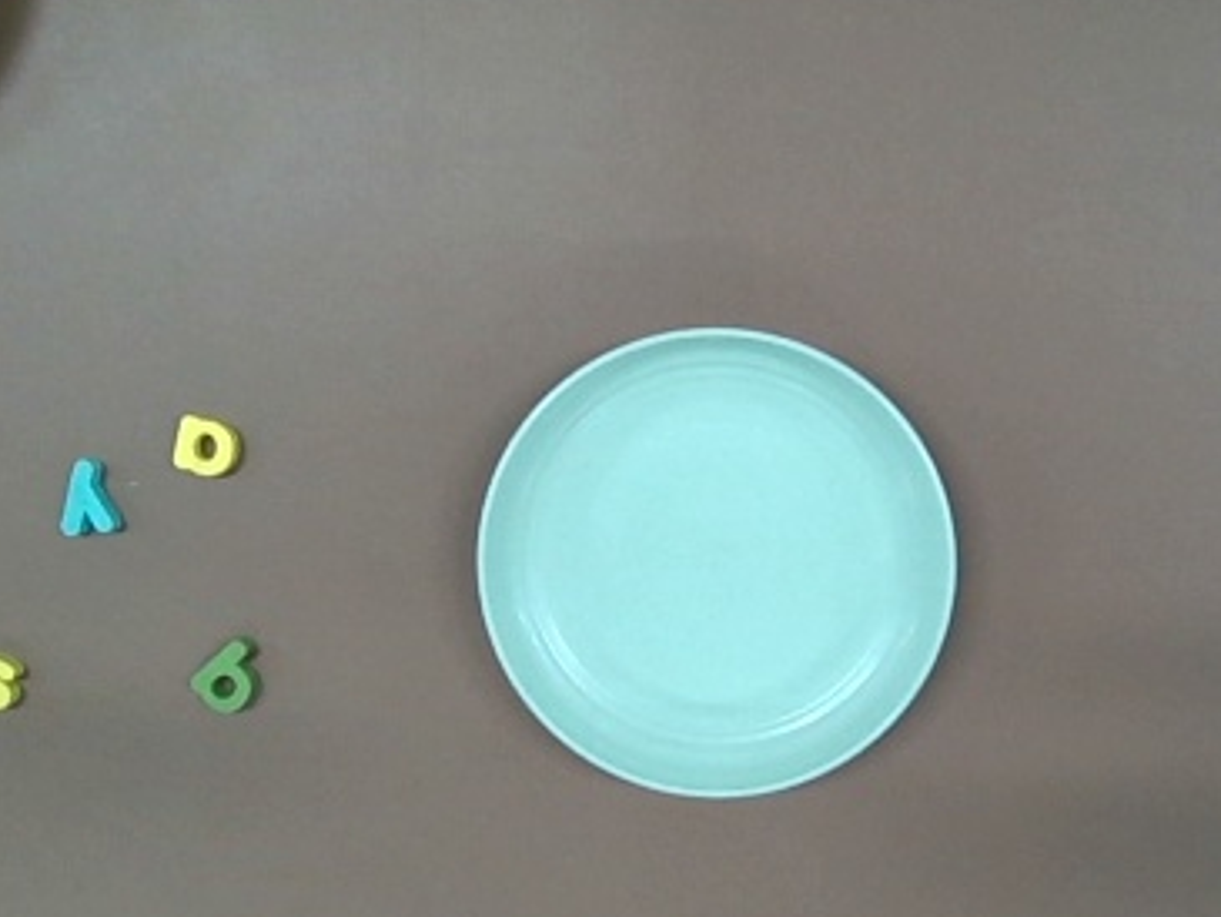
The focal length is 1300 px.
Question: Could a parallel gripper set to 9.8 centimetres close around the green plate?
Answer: no

